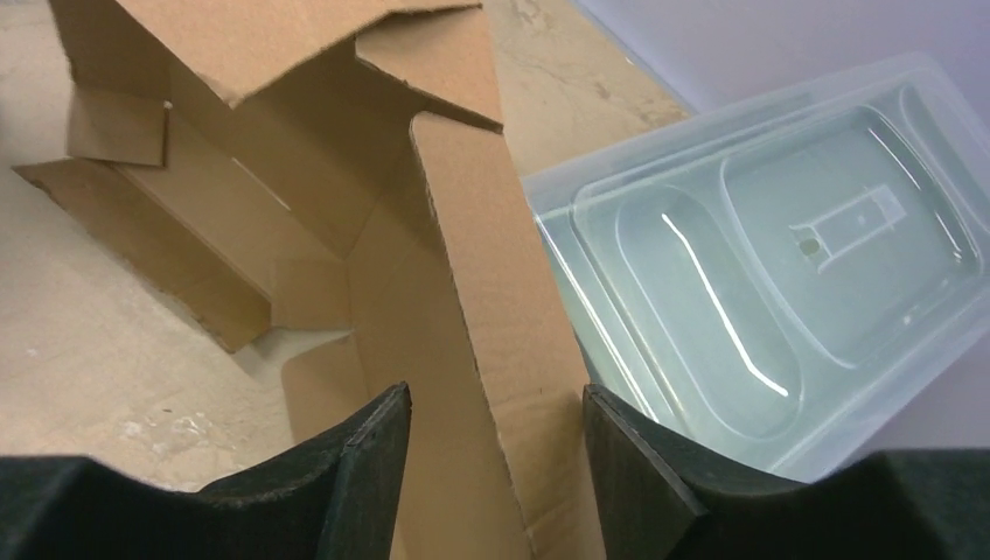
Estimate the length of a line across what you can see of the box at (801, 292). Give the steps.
Actual size ≈ 20.2 cm
Edge pixels: (738, 104), (855, 448)
Apparent size = √((855 - 738)² + (448 - 104)²) = 363 px
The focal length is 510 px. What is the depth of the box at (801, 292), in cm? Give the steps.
Distance = focal length × actual size / apparent size = 510 × 20.2 / 363 = 28.4 cm
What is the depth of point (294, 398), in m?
0.367
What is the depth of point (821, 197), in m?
0.292
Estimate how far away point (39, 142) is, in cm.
37.1
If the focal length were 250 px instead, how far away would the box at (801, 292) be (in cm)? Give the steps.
Distance = focal length × actual size / apparent size = 250 × 20.2 / 363 = 13.9 cm
